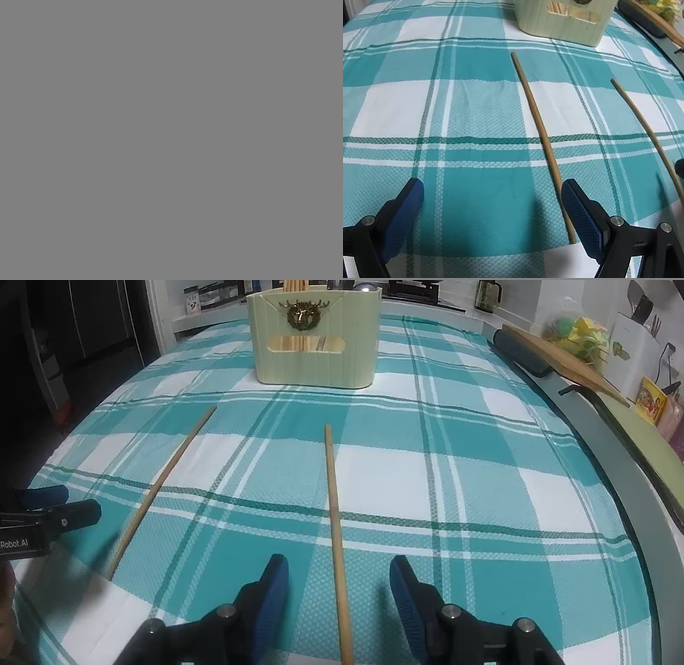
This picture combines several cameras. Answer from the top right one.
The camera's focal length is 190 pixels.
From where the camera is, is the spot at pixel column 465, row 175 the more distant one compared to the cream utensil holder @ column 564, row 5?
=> no
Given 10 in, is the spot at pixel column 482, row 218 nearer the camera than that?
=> yes
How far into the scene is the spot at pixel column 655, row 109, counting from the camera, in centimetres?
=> 24.8 cm
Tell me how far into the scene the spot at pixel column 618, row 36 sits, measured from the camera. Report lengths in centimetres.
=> 37.0 cm
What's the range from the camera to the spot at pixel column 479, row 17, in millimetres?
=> 292 mm
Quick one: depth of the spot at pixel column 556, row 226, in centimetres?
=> 13.6 cm
